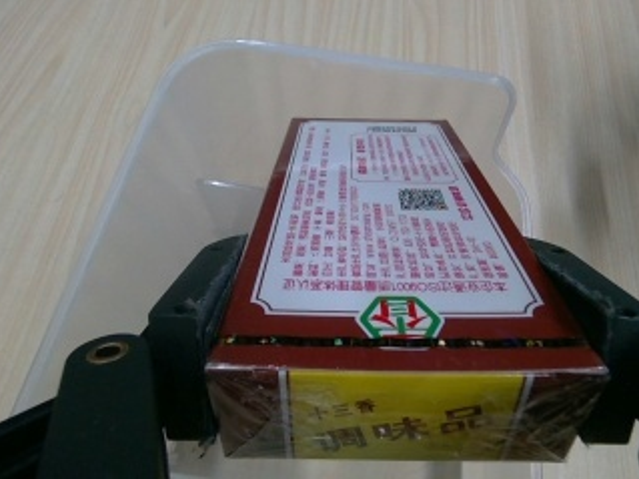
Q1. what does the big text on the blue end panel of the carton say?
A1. The end panel is yellow, not blue, and its big text reads 调味品.

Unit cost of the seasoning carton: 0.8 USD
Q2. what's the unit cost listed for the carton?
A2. 0.8 USD

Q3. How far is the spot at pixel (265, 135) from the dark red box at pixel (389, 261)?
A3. 11.9 centimeters

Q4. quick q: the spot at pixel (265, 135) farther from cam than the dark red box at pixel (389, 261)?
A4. Yes

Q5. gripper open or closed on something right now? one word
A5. Closed

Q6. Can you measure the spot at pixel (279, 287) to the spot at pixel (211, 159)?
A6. 11.6 centimeters

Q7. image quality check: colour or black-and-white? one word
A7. Colour

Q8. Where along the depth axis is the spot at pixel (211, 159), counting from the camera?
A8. 18.1 centimeters

